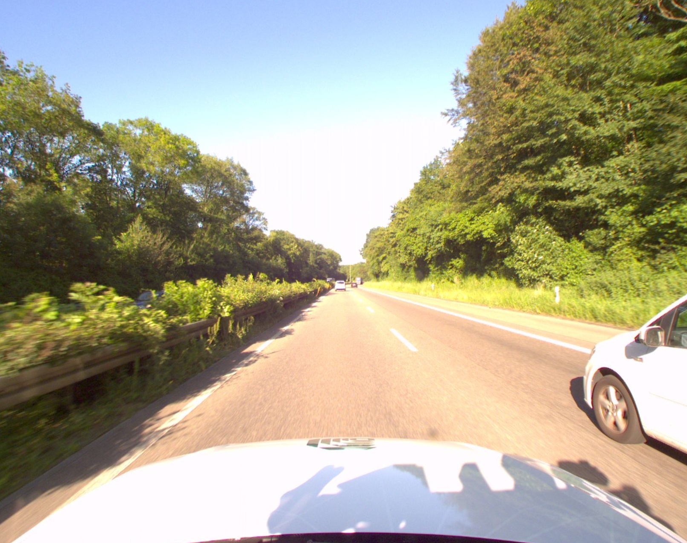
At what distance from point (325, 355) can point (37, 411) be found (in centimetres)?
522

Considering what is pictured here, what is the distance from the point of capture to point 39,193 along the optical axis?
2873 centimetres

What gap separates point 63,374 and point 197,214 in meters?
76.0

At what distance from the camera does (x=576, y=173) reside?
19.8 metres

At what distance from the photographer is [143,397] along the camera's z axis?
527 centimetres

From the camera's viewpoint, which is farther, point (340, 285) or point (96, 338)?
point (340, 285)

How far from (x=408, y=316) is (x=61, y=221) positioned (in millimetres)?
26192

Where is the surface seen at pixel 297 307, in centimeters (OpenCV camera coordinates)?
(-263, 207, 2371)

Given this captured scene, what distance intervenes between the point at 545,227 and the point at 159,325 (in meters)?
22.5

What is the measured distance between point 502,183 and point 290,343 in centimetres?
1910

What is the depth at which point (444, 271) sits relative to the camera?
4714 centimetres

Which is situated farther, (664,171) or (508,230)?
(508,230)

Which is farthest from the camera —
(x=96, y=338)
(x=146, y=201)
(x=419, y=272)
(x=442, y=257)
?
(x=419, y=272)

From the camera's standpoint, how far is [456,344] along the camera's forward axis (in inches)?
386

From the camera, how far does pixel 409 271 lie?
72955 mm

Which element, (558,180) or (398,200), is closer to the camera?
(558,180)

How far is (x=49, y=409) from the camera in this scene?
4014mm

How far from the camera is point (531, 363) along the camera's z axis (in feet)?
24.2

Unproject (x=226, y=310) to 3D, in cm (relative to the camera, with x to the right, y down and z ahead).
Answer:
(-272, 89, 952)

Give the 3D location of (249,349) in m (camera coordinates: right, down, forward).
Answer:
(-2.17, 1.76, 9.41)

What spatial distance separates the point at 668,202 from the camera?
14805mm

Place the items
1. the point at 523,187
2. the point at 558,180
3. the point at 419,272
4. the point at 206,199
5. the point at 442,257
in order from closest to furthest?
the point at 558,180
the point at 523,187
the point at 442,257
the point at 419,272
the point at 206,199

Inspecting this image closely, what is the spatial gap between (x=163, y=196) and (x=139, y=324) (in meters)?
61.2
